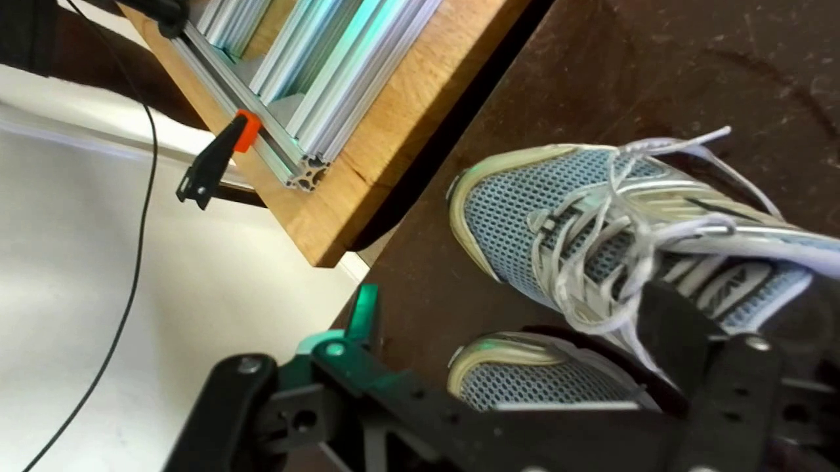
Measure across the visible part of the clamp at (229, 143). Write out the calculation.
Actual size ≈ 10.4 cm
Edge pixels: (188, 199), (252, 113)
Apparent size = √((252 − 188)² + (199 − 113)²) = 107 px
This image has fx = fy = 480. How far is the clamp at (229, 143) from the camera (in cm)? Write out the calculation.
Depth = focal length × actual size / apparent size = 480 × 10.4 / 107 = 46.7 cm
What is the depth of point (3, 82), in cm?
108.3
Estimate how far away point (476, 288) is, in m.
0.351
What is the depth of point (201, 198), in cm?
46.9
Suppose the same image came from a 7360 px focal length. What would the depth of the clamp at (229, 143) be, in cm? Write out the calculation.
Depth = focal length × actual size / apparent size = 7360 × 10.4 / 107 = 715.4 cm
